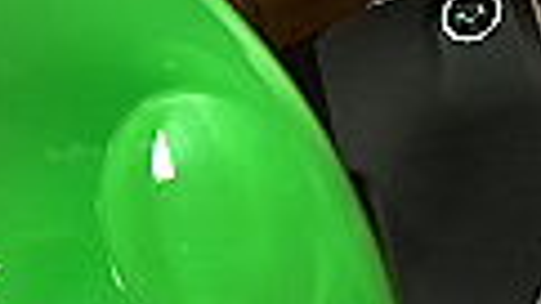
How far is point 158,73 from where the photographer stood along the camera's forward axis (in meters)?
0.153

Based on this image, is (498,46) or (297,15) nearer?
(498,46)

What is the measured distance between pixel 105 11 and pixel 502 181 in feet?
1.276

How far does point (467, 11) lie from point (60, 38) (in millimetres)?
389

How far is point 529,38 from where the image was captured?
381mm

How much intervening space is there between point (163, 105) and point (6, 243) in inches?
3.30

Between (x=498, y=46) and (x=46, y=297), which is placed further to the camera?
(x=498, y=46)

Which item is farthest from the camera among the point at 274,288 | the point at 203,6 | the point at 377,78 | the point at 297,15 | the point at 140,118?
the point at 297,15

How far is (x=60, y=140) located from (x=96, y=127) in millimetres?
15

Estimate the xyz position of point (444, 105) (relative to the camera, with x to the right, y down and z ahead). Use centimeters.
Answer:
(18.2, -4.9, 42.0)

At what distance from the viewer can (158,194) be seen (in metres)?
0.168

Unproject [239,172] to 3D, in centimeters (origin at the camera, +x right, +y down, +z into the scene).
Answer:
(-1.2, 0.8, 15.4)

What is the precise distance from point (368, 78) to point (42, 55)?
0.376 metres

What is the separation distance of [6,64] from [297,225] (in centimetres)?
11.6

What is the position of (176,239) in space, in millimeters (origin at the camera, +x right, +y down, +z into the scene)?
(-39, 36, 166)

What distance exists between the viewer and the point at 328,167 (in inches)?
3.44

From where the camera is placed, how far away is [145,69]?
5.97 inches

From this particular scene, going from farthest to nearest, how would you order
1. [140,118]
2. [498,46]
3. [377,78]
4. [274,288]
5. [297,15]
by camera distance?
1. [297,15]
2. [377,78]
3. [498,46]
4. [140,118]
5. [274,288]

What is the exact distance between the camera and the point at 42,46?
0.141m

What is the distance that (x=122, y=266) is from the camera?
0.178 m

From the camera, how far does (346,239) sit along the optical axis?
0.320 feet

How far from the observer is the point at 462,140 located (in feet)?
1.346

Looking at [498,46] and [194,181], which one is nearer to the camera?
[194,181]
